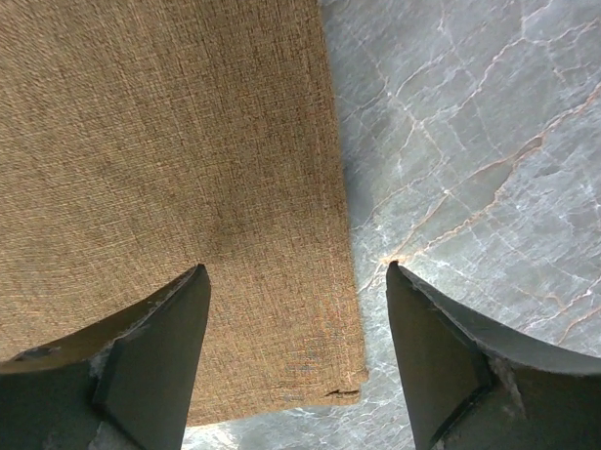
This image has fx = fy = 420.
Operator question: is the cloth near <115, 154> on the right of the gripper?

no

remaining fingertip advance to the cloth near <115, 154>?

~1.0 in

